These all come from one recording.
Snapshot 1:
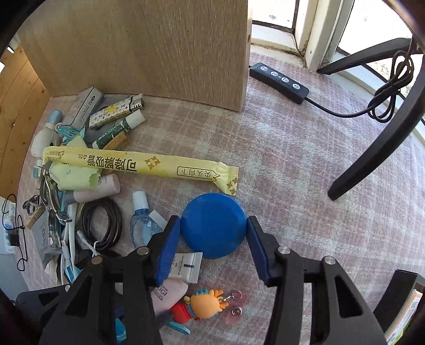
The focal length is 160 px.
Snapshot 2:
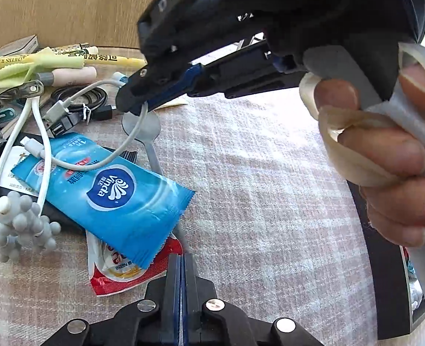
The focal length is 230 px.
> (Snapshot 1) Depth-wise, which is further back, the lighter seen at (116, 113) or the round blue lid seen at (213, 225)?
The lighter.
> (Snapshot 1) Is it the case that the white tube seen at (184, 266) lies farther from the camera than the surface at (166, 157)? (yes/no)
No.
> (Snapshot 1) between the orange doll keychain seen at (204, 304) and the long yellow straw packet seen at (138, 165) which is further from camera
The long yellow straw packet.
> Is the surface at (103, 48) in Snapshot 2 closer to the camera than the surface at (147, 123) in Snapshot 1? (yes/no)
No.
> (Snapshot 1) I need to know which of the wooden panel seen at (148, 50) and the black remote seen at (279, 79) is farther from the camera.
The black remote.
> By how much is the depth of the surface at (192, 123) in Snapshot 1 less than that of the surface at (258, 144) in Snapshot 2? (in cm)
9.7 centimetres.
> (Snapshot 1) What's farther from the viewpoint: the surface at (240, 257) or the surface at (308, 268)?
The surface at (240, 257).
